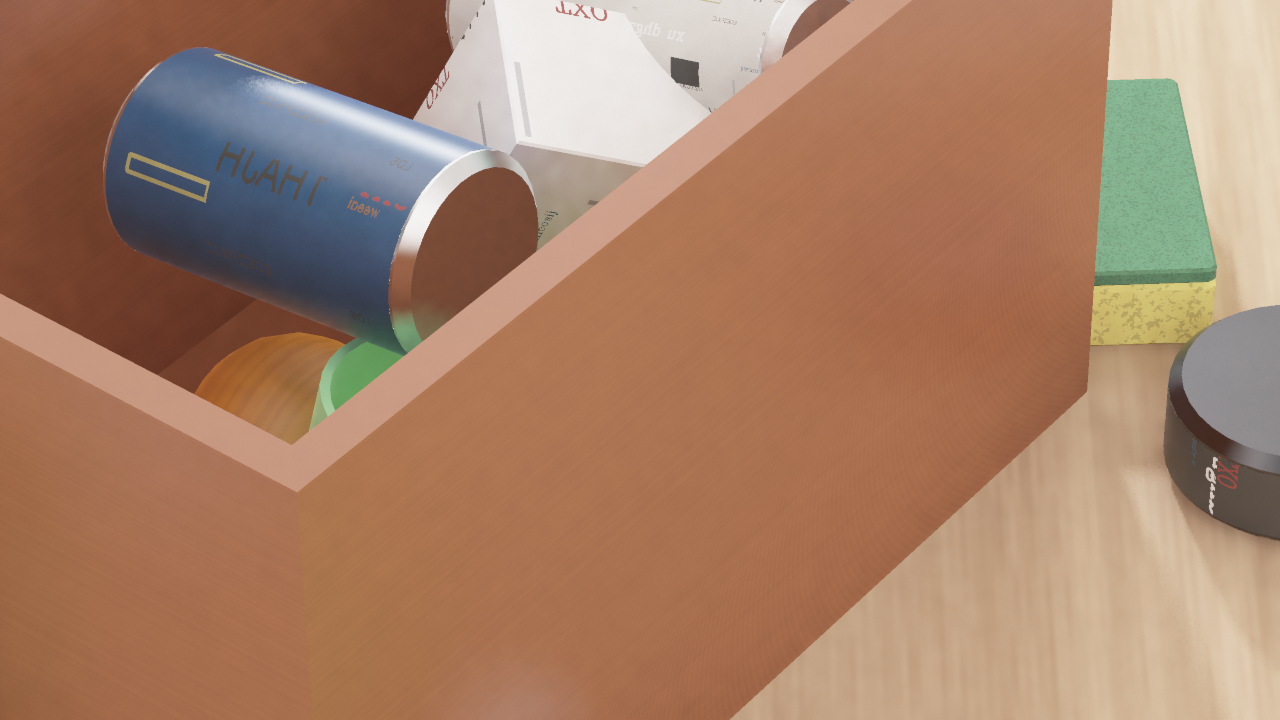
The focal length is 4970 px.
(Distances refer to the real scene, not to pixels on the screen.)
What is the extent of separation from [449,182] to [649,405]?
9.3 centimetres

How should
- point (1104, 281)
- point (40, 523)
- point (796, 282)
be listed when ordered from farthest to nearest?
point (1104, 281), point (796, 282), point (40, 523)

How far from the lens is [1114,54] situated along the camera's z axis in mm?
1779

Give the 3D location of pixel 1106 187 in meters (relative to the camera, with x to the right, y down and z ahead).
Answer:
(0.156, -0.058, 1.666)

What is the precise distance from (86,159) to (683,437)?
24.8 cm

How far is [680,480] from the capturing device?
1.429 meters

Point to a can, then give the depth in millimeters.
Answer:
(312, 198), 1444 millimeters

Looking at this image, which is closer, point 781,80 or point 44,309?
point 781,80

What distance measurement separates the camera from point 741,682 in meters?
1.513

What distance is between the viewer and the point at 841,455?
1507 millimetres

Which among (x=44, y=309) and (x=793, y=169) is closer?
(x=793, y=169)

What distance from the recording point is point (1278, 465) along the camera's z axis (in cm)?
155.5

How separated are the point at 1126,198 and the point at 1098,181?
0.086 meters

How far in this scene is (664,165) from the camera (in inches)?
53.87

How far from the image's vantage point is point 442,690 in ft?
4.479

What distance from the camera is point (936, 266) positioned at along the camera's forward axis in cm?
150.8

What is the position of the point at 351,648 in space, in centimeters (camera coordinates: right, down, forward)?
(-7.6, 7.6, 131.7)

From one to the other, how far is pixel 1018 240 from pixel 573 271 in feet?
0.834
